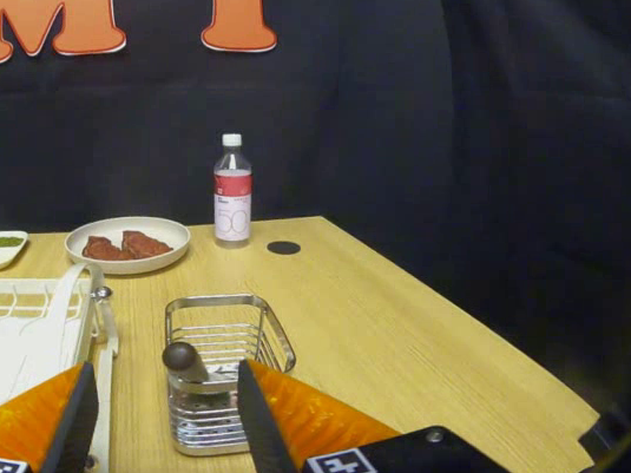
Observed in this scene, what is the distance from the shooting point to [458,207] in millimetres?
859

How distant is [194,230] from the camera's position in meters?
0.615

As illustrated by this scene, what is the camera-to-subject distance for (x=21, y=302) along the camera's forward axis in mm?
322

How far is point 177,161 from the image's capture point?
2.257ft

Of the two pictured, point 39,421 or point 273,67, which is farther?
point 273,67

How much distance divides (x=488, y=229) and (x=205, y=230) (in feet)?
2.003

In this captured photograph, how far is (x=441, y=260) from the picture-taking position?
0.912 m

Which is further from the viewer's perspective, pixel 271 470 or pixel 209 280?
pixel 209 280

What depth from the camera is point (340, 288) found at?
0.472 m

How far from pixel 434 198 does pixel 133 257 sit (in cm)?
69.8

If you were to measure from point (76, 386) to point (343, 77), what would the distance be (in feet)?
2.632

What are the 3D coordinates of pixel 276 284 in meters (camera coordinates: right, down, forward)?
(-0.045, 0.067, 0.466)

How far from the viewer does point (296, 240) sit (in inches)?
23.96

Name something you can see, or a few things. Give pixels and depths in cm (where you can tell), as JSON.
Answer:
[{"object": "wooden table", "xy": [409, 324], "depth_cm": 40.4}, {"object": "wire basket", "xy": [224, 370]}]

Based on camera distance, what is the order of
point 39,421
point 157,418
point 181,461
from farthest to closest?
point 157,418 → point 181,461 → point 39,421

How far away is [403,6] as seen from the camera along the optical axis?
0.742m

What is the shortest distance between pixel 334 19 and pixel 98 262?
0.715 metres

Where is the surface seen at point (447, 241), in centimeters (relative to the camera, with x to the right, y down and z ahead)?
(32.4, 1.7, 89.3)
